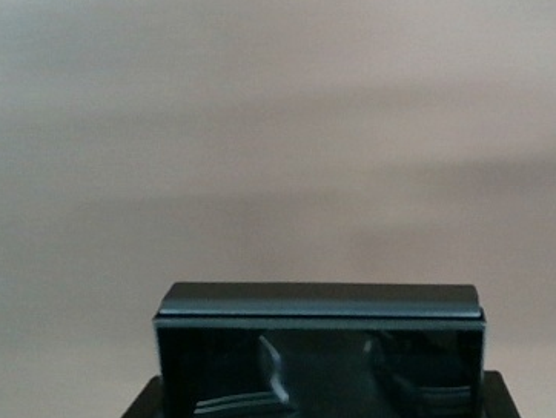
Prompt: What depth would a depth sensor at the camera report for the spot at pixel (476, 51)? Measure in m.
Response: 0.205 m.

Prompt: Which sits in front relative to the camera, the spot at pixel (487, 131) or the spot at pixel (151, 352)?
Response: The spot at pixel (487, 131).

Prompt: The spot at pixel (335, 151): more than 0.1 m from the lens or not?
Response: Yes.

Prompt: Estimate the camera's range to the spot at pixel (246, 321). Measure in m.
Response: 0.134 m.

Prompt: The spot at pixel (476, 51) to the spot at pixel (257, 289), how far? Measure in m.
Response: 0.124 m.

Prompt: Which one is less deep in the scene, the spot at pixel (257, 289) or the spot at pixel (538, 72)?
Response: The spot at pixel (257, 289).

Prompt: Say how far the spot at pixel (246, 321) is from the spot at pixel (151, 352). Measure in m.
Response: 0.155 m.

